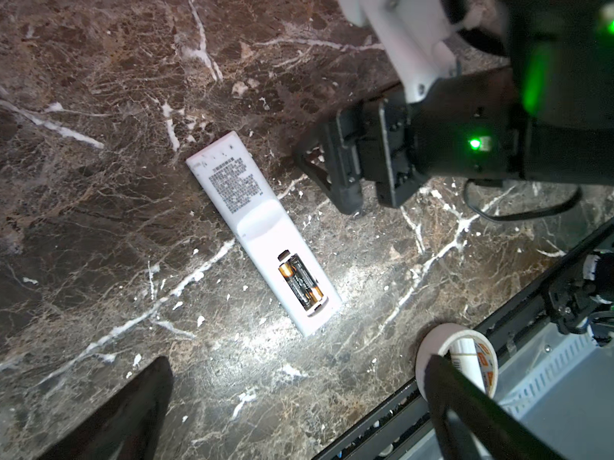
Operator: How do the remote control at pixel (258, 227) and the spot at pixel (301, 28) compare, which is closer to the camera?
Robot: The remote control at pixel (258, 227)
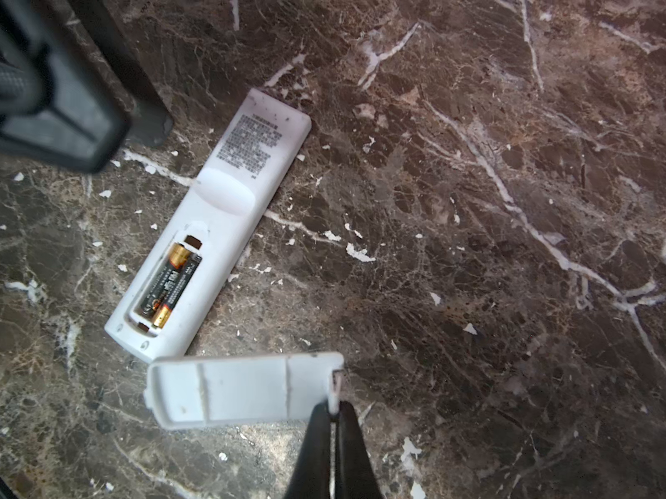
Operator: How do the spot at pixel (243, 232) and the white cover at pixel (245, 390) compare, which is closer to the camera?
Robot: The white cover at pixel (245, 390)
